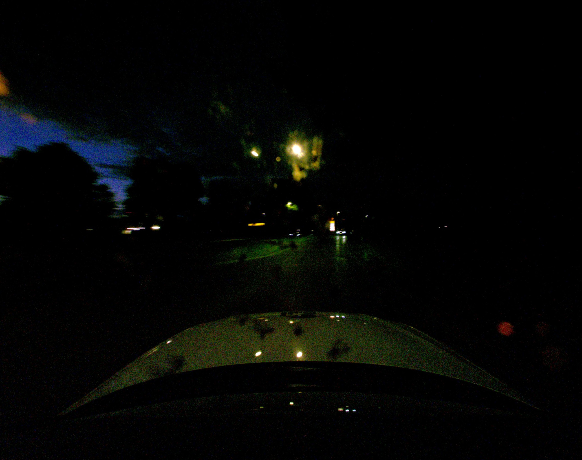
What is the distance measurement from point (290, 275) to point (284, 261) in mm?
2917

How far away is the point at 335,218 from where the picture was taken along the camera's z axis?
76616 mm

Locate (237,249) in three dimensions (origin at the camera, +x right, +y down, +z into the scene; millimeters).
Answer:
(-2933, 1060, 11089)

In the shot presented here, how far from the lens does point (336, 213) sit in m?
77.5

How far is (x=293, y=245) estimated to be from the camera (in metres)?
18.1

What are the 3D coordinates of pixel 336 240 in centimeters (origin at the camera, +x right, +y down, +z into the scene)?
(513, 138, 2668)

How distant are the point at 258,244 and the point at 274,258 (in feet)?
9.44

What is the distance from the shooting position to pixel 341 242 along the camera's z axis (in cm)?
2313

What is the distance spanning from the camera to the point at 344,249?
15472mm

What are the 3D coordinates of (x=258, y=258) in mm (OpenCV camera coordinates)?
(-1754, 1425, 10406)

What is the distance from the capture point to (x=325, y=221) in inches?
2770

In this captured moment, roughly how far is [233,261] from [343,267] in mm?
4745

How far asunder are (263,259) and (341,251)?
19.3 ft

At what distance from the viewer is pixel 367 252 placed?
10.4 m

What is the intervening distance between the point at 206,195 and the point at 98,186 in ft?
54.4

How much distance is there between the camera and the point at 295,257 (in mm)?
11158

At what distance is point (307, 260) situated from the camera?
10.3 meters
